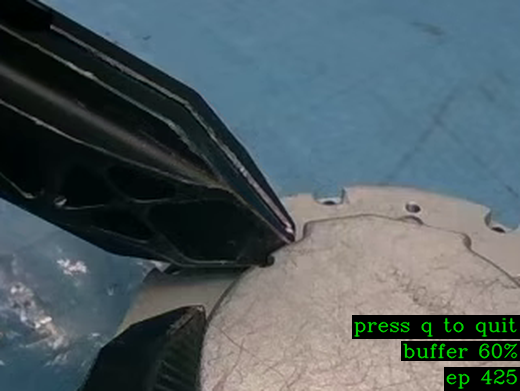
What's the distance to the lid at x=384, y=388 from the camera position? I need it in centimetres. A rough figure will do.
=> 9
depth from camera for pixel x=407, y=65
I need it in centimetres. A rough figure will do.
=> 23
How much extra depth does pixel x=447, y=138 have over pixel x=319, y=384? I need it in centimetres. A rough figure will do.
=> 11
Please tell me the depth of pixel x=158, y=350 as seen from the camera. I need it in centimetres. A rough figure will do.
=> 8
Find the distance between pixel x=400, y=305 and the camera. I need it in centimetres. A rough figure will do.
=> 10
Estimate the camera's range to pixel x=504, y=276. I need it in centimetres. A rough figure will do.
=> 10
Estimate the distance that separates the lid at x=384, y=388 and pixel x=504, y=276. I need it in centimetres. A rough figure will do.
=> 3
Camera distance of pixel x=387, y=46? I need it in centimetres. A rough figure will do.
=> 24
